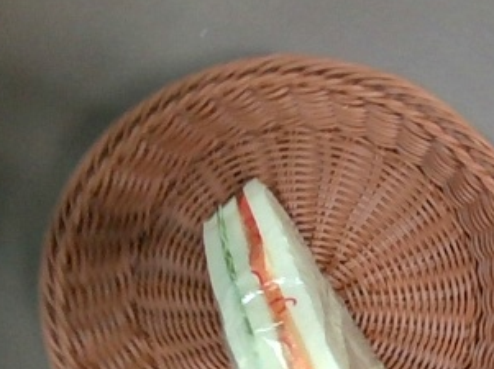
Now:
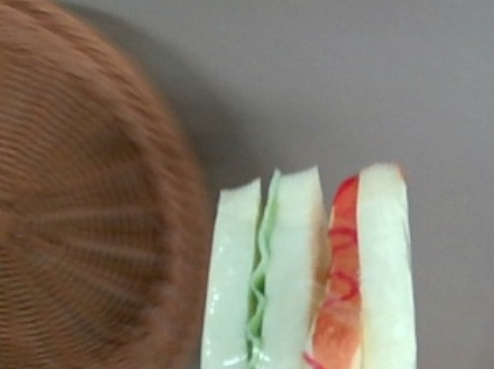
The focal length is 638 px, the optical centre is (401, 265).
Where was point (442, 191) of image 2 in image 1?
out of view
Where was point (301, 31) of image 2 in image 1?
out of view
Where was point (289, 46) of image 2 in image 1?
out of view
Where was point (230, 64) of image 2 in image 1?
out of view
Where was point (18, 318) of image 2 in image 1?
out of view
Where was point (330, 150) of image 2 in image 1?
out of view
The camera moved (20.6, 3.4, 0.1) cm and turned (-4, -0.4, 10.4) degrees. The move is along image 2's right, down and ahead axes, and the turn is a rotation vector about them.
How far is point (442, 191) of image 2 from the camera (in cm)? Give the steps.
Same point in image 1: out of view, so can't triangulate
Depth ~ 42.5 cm
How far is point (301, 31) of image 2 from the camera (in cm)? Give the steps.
Same point in image 1: out of view, so can't triangulate
Depth ~ 39.2 cm
